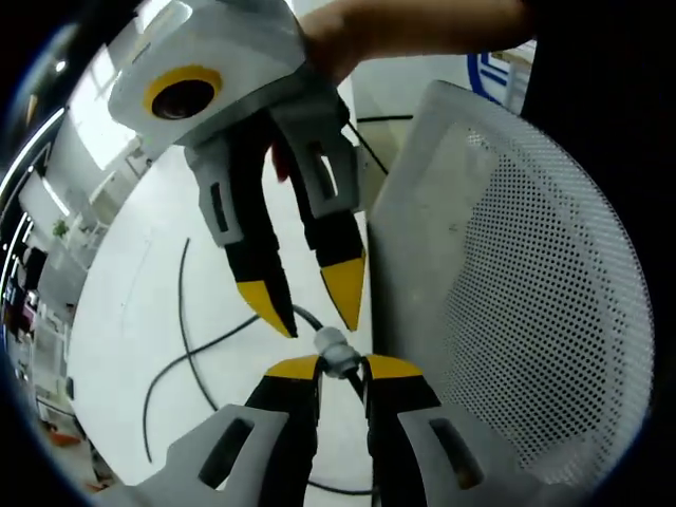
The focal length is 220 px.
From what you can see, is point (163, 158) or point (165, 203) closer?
point (165, 203)

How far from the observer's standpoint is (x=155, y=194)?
2.015ft

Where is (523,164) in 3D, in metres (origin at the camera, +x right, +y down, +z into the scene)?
(0.130, -0.066, 0.110)

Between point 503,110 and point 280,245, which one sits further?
point 280,245

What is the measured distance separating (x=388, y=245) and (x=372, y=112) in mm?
2220

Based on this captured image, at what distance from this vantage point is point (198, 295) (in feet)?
1.077

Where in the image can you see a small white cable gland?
[335,352]

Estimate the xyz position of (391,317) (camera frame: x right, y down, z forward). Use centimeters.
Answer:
(6.2, 7.6, 26.4)

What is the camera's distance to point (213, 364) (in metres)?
0.257

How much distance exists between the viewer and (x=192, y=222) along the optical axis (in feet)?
1.462

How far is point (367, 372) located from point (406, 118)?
2.482 metres

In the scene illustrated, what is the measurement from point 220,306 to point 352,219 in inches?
12.00

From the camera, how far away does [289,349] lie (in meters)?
0.259

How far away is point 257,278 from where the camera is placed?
109 millimetres

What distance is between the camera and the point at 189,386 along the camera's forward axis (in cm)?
23.9

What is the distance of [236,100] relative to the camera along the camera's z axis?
64 millimetres

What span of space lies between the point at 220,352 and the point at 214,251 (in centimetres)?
19.3

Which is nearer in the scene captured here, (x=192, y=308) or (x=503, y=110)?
(x=503, y=110)
